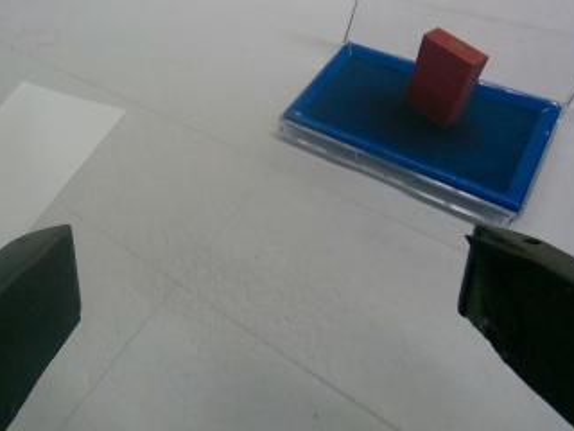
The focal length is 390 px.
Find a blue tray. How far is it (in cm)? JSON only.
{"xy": [521, 157], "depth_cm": 20.4}
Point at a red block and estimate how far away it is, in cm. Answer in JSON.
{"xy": [445, 76], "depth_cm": 20.1}
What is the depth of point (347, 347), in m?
0.176
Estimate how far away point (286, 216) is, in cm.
21.7
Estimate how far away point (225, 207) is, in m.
0.225
